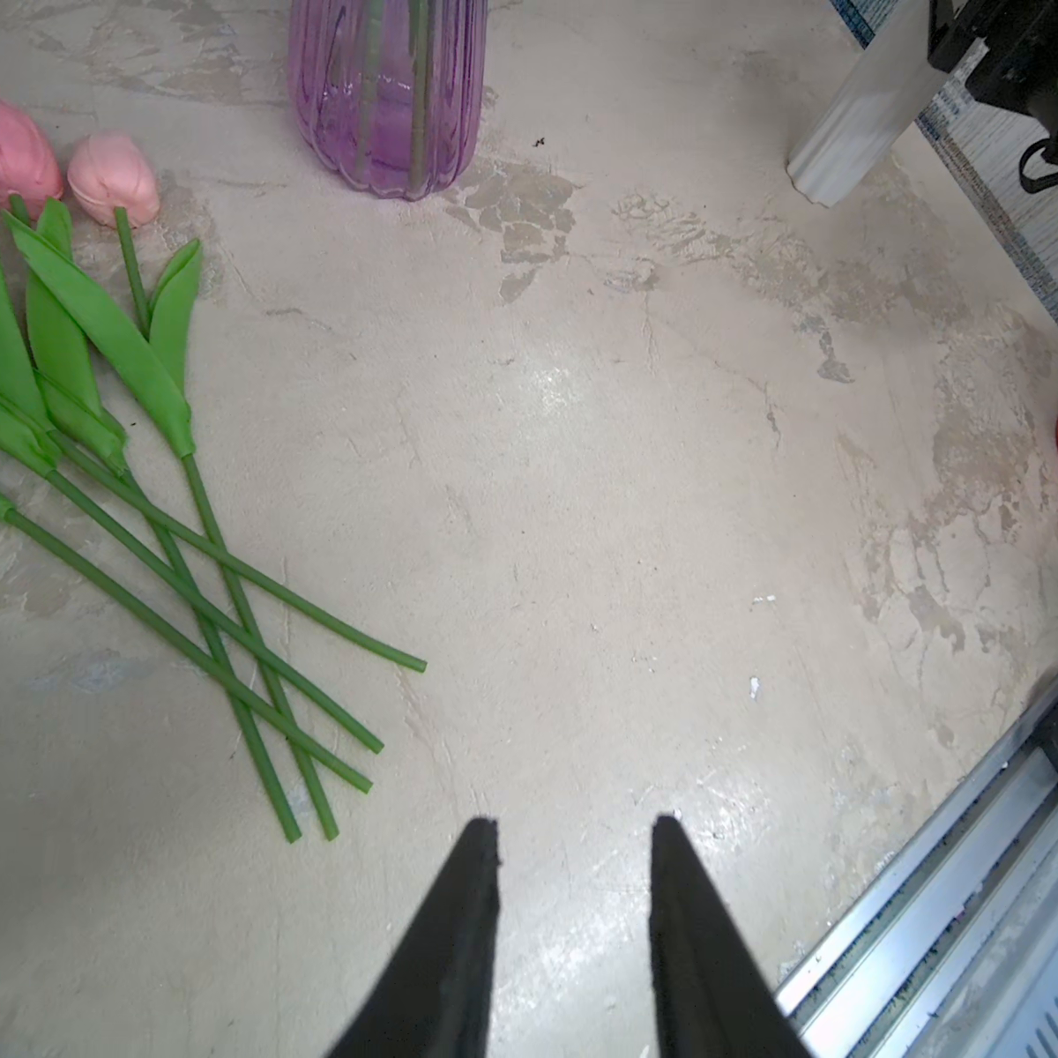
- required jaw opening for the pink tulip seen at [110, 174]: 3.5 centimeters
- estimated 3D distance, the stem seen at [17, 519] to the pink tulip seen at [110, 174]: 15.6 centimeters
- lens-to-pink tulip seen at [110, 174] distance: 27.5 centimeters
